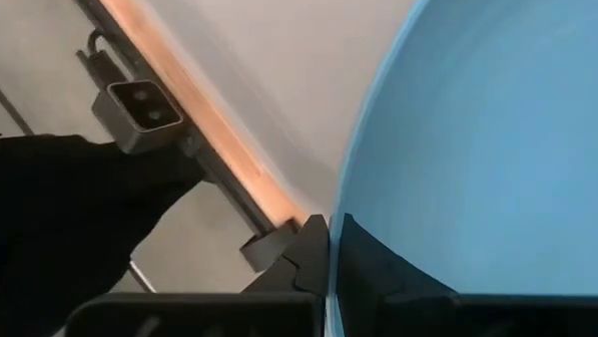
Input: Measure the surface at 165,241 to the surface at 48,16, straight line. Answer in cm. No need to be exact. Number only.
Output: 109
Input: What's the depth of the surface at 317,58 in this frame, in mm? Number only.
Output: 215
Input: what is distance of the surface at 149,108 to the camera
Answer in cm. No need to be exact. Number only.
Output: 24
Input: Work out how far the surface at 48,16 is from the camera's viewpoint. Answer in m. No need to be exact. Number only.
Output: 1.34
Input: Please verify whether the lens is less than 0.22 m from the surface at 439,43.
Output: yes
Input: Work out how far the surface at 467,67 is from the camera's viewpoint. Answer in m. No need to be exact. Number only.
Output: 0.11
